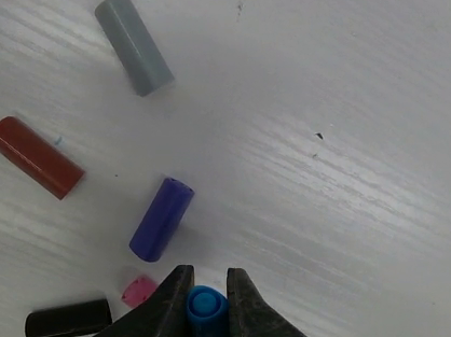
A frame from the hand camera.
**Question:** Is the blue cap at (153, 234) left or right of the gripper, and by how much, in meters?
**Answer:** 0.021 m left

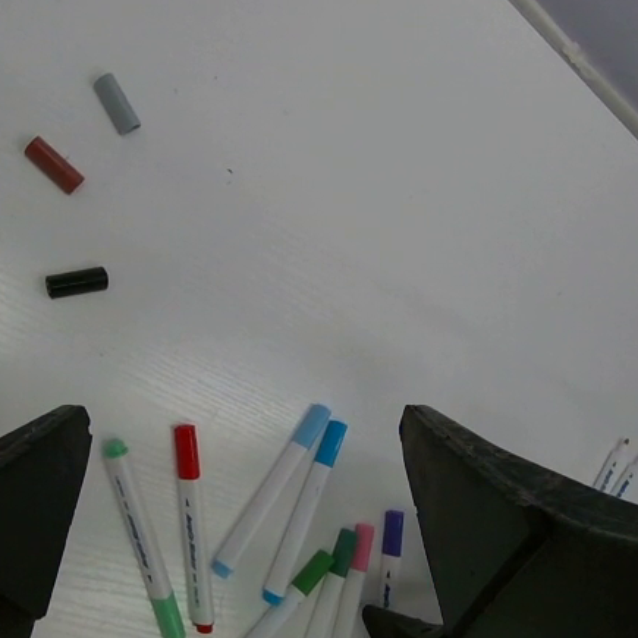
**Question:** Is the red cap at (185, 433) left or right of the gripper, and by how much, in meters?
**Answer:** 0.040 m left

